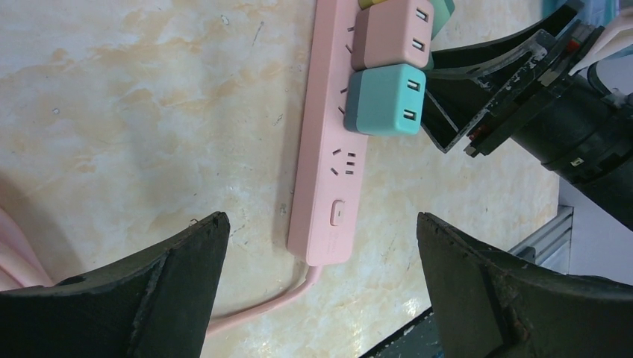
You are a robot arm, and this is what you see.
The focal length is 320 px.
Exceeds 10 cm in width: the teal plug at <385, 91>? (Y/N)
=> N
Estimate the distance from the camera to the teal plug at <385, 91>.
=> 19.6 cm
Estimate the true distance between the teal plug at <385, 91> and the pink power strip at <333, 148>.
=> 5.1 cm
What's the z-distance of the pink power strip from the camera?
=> 22.0 cm
